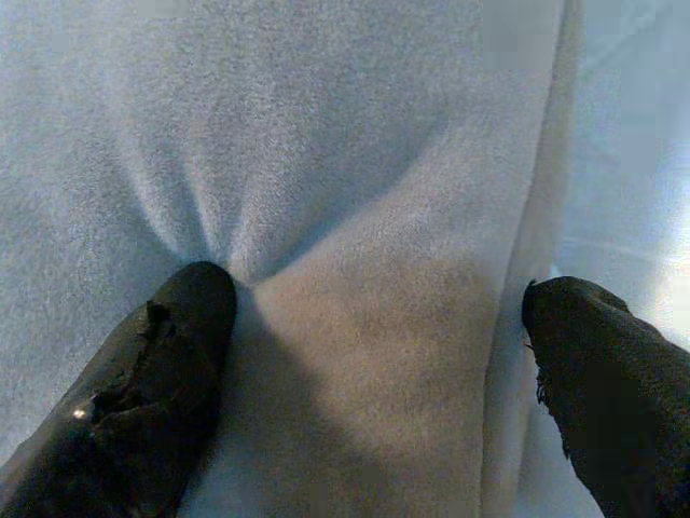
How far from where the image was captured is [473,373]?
8.8 cm

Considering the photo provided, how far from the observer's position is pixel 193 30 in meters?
0.074

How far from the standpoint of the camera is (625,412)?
0.068m

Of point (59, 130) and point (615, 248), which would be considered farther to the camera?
point (615, 248)

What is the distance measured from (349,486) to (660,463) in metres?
0.050

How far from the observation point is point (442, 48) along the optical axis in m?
0.078

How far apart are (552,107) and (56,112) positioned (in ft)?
0.324

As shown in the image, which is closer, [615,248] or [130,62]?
[130,62]

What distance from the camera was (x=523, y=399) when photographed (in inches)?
3.72

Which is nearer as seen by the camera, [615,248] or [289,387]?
[289,387]

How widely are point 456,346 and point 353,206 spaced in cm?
3.4

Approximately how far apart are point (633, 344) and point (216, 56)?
85mm

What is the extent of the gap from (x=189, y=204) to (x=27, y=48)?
0.140ft

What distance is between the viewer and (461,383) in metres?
0.087

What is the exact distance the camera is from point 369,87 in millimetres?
77

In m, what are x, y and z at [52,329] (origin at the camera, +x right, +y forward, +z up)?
(-0.057, 0.085, -0.014)

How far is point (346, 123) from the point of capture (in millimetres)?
79

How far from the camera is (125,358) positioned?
6.6 centimetres

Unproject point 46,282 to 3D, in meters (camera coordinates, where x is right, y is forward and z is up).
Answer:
(-0.058, 0.085, -0.005)

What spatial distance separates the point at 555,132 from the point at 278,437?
84 mm

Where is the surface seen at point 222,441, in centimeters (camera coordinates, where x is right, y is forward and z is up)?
(-2.3, 8.5, -3.6)
